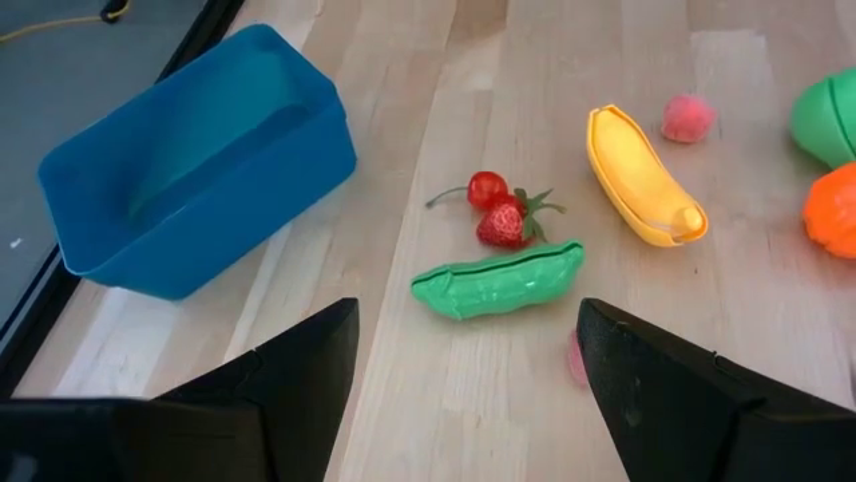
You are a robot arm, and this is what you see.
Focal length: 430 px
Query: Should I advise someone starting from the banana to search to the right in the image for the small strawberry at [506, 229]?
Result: no
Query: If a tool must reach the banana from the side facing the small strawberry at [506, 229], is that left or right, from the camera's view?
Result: left
